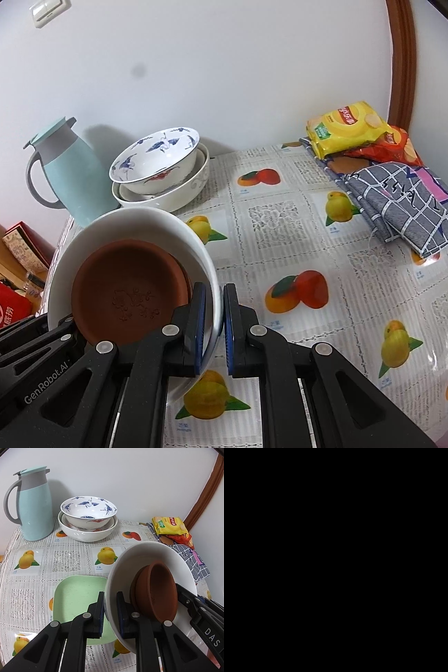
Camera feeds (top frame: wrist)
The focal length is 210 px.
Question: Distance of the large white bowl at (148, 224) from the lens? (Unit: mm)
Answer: It's roughly 130 mm from the lens.

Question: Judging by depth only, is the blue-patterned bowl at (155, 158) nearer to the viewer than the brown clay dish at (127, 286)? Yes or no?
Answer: No

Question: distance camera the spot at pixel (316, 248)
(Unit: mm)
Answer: It's 283 mm away.

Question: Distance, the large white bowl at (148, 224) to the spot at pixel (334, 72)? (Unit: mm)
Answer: Approximately 536 mm.

